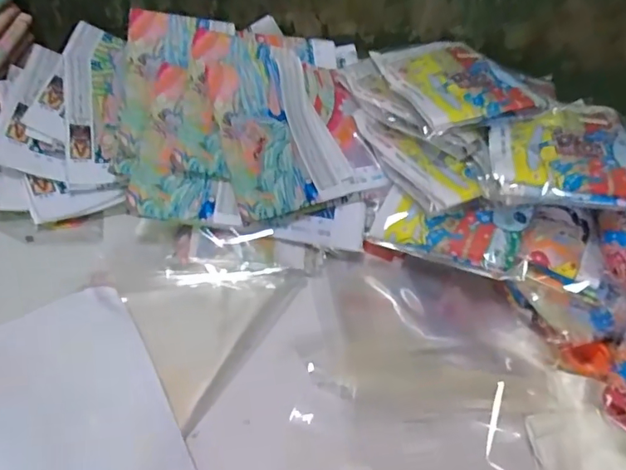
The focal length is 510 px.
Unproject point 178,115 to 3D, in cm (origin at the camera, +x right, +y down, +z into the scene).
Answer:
(-25.8, -23.1, 98.4)

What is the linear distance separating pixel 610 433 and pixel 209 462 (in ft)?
1.78

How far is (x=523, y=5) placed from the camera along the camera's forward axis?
1.20 meters

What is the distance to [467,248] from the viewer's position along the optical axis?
868mm

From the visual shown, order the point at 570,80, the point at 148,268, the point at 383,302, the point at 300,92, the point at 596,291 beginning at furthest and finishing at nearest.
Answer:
the point at 570,80 > the point at 383,302 > the point at 300,92 > the point at 148,268 > the point at 596,291

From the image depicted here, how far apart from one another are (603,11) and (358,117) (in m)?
0.66

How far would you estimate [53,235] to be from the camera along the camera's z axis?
0.97 m

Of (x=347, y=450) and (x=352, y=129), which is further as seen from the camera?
(x=352, y=129)

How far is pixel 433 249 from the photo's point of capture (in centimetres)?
88.5

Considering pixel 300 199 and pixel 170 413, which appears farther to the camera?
pixel 300 199

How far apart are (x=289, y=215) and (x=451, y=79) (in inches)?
17.12

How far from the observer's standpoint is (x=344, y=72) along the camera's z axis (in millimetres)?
1090

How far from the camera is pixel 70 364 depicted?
73.7 centimetres

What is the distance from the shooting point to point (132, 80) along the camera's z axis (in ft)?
3.35

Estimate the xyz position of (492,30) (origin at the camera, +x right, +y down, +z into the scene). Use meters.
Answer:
(0.437, -0.497, 1.239)

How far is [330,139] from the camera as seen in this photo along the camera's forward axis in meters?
1.01

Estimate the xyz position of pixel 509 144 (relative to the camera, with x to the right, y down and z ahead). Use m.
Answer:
(0.353, -0.162, 0.916)

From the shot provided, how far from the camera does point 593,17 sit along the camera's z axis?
1.20 metres

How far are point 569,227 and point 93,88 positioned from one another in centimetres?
100.0

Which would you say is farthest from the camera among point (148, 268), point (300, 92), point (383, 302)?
point (383, 302)

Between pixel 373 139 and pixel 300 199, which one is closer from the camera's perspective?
pixel 300 199

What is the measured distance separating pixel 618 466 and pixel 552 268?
0.30m

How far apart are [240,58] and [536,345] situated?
0.76 meters
